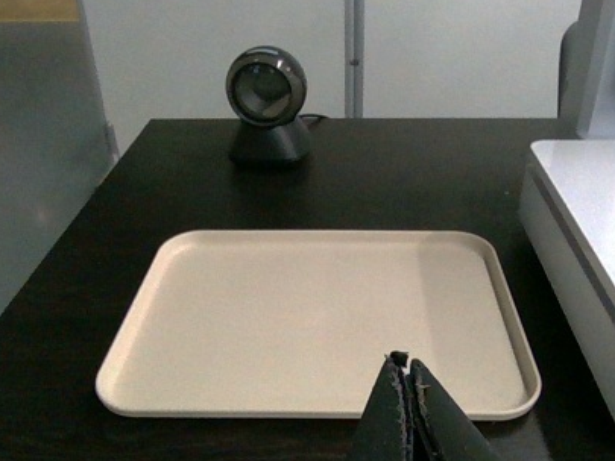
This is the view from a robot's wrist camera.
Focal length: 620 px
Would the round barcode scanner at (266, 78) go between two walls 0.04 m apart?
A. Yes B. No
B

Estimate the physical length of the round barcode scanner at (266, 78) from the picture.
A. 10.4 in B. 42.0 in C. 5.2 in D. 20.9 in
C

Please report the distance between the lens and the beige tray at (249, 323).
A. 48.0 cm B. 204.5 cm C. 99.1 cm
A

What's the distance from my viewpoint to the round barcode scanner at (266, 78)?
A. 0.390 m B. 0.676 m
B

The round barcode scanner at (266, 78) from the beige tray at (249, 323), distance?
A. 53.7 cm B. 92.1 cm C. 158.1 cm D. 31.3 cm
D

